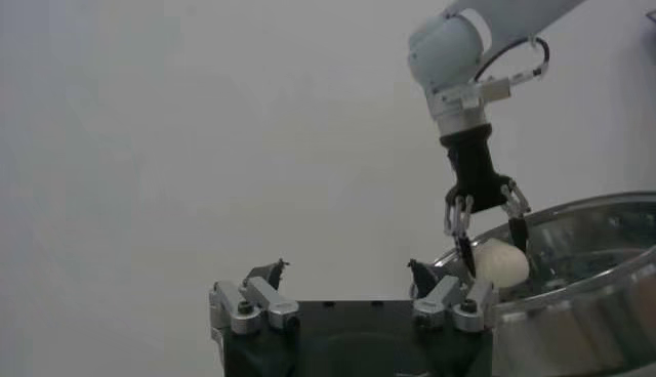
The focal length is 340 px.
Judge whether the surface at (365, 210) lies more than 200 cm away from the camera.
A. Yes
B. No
B
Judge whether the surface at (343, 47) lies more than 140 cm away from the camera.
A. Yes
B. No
B
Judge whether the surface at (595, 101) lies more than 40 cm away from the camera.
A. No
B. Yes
B
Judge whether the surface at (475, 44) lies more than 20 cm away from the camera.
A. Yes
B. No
A
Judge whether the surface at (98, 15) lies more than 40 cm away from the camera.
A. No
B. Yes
B
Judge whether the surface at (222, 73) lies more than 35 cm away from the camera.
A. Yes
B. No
A
